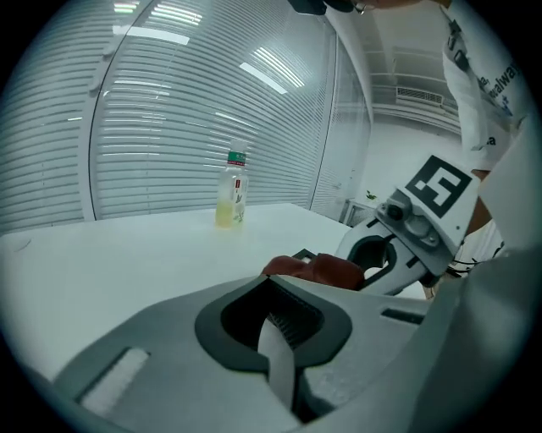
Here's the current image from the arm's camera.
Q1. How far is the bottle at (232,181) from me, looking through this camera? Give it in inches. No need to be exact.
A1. 11

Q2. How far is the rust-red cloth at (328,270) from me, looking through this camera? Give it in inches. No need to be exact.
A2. 5

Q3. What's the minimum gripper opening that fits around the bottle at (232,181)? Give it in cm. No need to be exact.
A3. 7

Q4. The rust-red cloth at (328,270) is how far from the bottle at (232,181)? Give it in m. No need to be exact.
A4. 0.25

